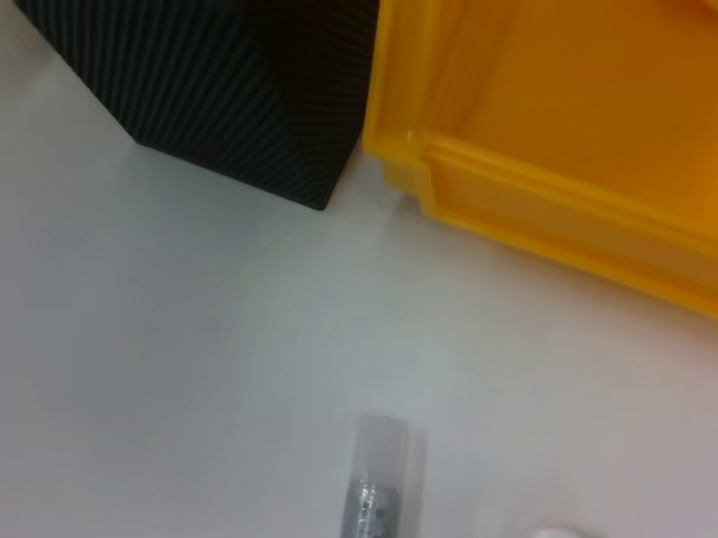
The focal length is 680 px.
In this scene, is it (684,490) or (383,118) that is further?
(684,490)

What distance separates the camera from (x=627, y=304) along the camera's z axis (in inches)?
8.11

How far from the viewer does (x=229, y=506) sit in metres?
0.200

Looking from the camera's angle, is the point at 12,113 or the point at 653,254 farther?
the point at 12,113

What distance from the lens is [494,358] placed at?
0.205m

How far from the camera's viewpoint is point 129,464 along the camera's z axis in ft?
0.674

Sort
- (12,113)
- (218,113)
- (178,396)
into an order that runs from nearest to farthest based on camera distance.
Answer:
(218,113), (178,396), (12,113)

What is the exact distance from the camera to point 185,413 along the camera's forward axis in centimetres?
20.8

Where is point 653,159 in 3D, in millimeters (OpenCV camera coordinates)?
(90, -35, 216)

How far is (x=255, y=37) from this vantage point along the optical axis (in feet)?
0.437

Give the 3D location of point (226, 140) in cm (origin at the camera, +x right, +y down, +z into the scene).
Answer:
(-4.0, -3.7, 19.4)

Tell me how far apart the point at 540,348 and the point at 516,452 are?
0.031 m

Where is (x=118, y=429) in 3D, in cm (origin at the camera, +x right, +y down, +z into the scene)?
(-7.6, 4.9, 20.9)

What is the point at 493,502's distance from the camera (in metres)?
0.194

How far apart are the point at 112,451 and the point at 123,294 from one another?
49 mm

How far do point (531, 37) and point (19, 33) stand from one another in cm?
18.4

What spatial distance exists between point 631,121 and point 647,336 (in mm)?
70

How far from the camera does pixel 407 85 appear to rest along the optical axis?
14.8 cm

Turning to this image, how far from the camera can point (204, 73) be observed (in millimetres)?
157

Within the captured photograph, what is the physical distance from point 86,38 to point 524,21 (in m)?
0.141

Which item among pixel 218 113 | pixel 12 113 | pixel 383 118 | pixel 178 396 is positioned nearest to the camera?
pixel 383 118

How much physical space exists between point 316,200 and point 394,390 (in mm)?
64
